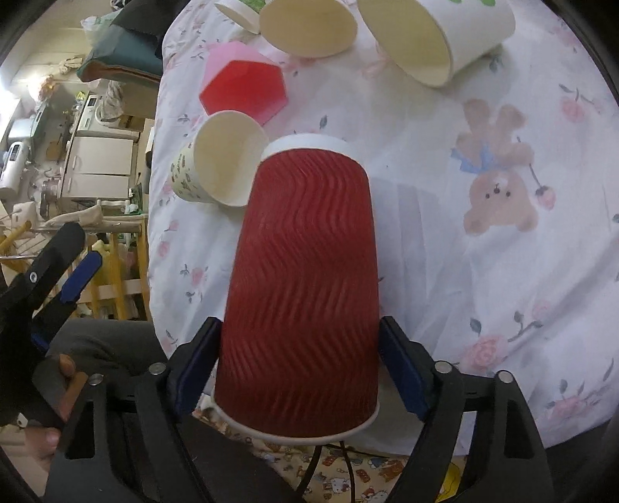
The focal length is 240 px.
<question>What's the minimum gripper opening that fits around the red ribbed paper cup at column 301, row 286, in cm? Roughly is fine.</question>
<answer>6 cm</answer>
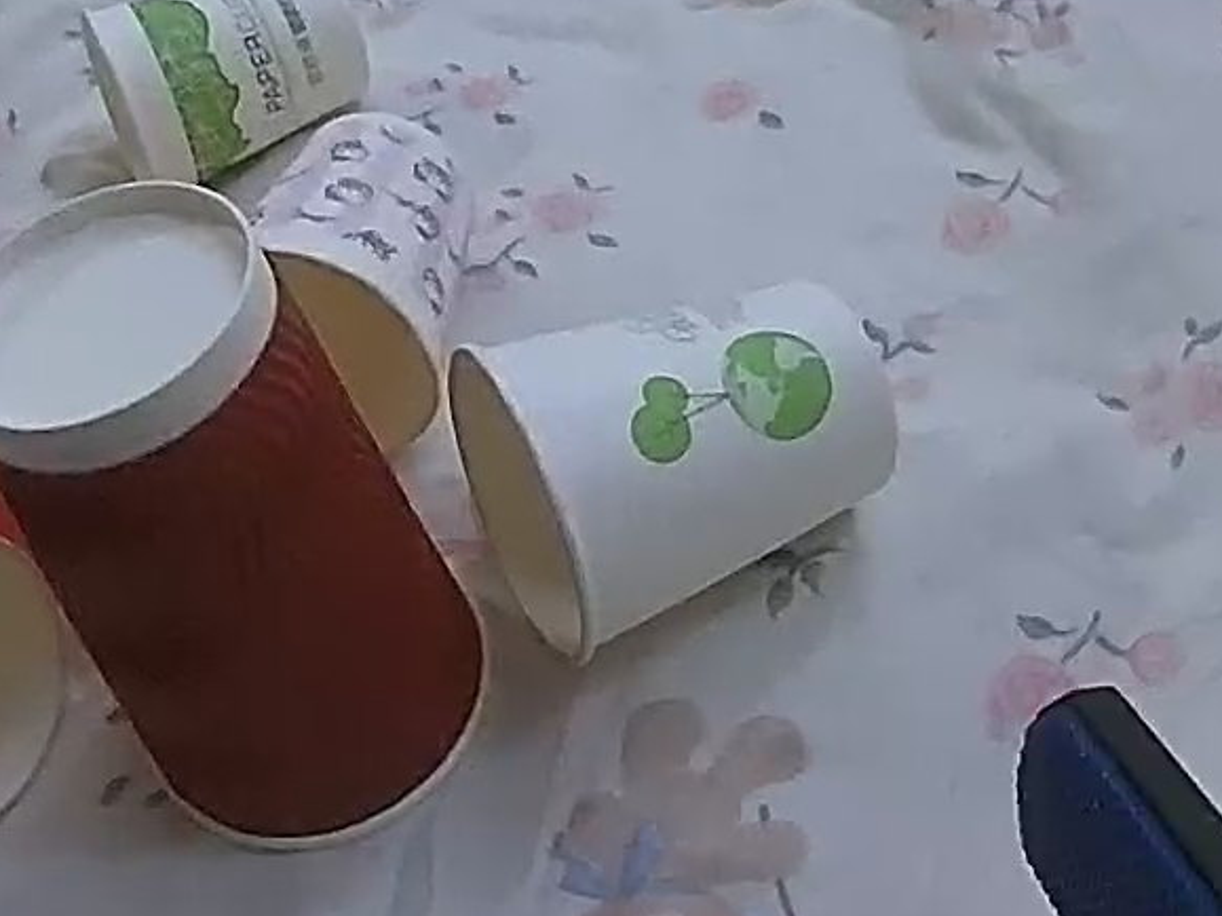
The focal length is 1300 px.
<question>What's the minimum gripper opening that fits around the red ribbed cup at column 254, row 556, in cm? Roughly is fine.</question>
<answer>7 cm</answer>
